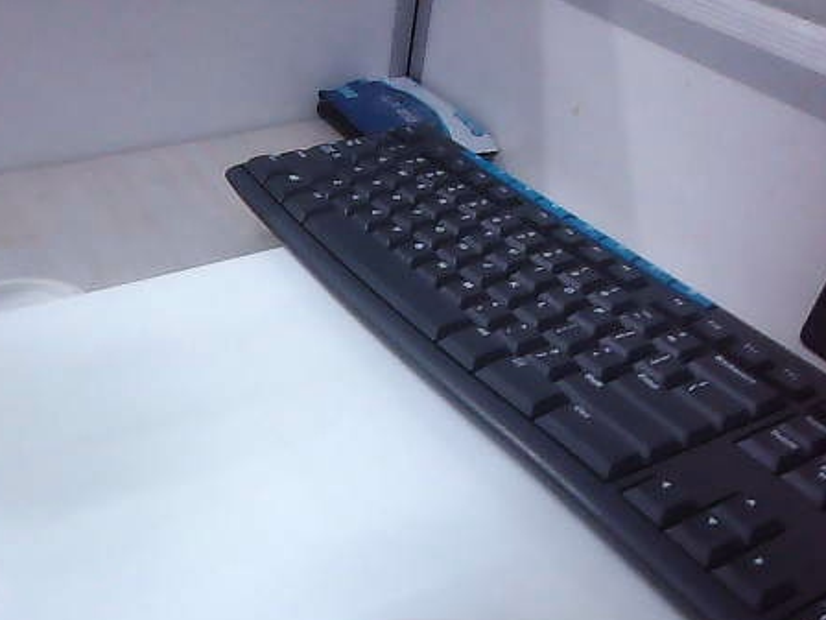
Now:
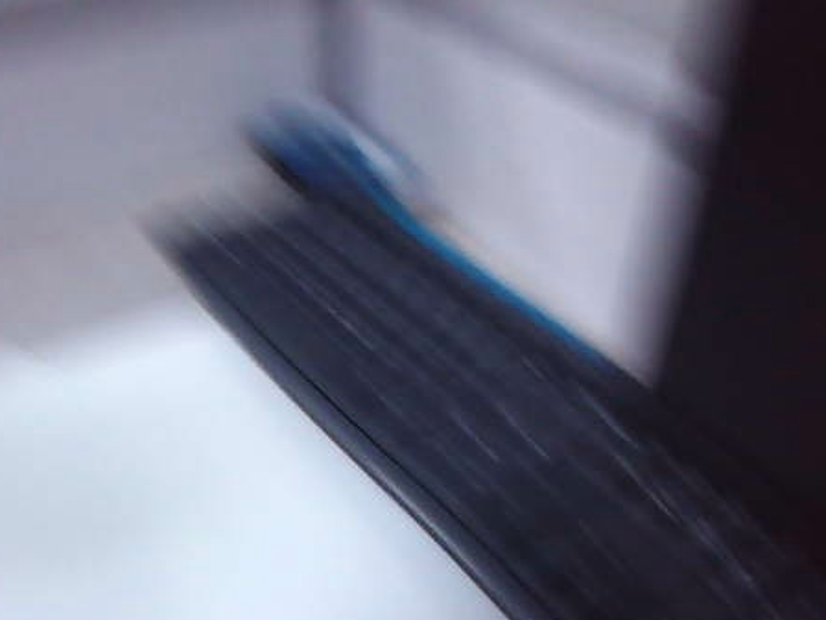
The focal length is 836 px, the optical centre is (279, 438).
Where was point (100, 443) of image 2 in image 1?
[160, 358]
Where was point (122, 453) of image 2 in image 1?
[184, 368]
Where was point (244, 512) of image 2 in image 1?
[318, 430]
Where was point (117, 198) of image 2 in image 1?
[160, 133]
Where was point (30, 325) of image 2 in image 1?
[72, 253]
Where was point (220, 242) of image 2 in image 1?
[281, 166]
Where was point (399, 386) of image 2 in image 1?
[483, 307]
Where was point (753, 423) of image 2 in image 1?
out of view
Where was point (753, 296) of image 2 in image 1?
out of view
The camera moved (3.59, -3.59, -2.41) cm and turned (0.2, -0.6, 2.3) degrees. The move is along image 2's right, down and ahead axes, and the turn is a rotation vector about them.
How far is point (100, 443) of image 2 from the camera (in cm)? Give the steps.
Same point in image 1: (160, 358)
Lens distortion: small
Without the rotation = (160, 358) rotated by (-0.2, 0.6, -2.3) degrees = (166, 366)
Parallax in y = 366 − 443 = -77 px
Pixels from centre = 366 − 438 = -72 px
Depth = (focal length × move down − pixels from centre × move ahead) / parallax = (836 × (-3.59) − (-72) × (-2.41)) / (-77) = (-3001.24 − 173.52) / (-77) = -3174.76 / (-77) = 41.2 cm
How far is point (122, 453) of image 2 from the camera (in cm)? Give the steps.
Same point in image 1: (184, 368)
Lens distortion: small
Without the rotation = (184, 368) rotated by (-0.2, 0.6, -2.3) degrees = (190, 375)
Parallax in y = 375 − 453 = -78 px
Pixels from centre = 375 − 438 = -63 px
Depth = (focal length × move down − pixels from centre × move ahead) / parallax = (836 × (-3.59) − (-63) × (-2.41)) / (-78) = (-3001.24 − 151.83) / (-78) = -3153.07 / (-78) = 40.4 cm
